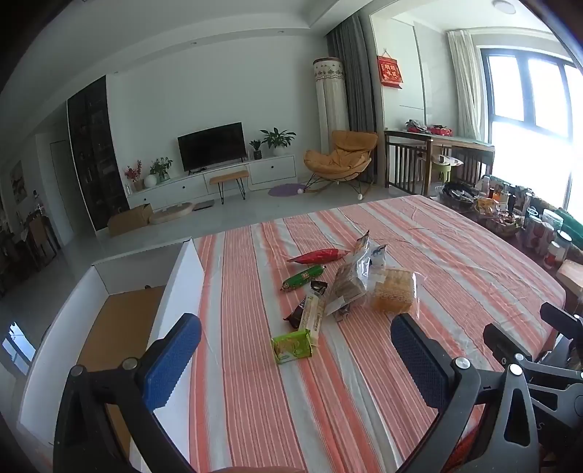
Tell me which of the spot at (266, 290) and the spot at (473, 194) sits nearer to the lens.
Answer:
The spot at (266, 290), I think.
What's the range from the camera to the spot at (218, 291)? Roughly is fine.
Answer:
45 cm, roughly.
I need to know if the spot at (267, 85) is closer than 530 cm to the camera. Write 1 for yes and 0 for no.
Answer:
1
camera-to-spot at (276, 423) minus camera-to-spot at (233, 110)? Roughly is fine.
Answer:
Roughly -222 cm.
